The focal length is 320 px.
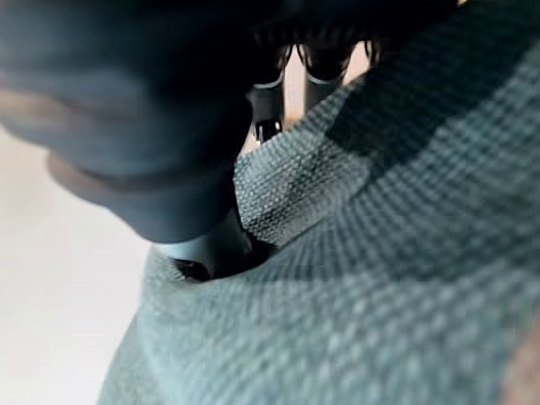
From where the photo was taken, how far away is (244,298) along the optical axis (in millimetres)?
77

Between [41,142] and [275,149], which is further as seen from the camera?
[275,149]

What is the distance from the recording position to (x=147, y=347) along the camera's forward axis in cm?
9.4

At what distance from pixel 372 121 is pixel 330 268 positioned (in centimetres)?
3.7

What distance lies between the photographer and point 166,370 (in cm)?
8.6

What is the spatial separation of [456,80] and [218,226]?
0.061 m

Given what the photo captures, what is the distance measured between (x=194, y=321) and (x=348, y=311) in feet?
0.140

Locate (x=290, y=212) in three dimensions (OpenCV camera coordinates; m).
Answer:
(0.006, 0.003, 0.093)

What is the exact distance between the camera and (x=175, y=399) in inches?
3.25

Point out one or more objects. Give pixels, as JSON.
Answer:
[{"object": "cloth", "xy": [371, 291]}]

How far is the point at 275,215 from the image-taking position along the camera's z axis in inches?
3.75

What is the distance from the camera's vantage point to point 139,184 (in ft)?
0.215

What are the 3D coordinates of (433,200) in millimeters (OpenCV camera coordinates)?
(31, 0, 64)

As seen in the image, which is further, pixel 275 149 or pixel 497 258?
pixel 275 149

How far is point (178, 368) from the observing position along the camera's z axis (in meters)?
0.082

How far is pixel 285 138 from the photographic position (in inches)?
3.74
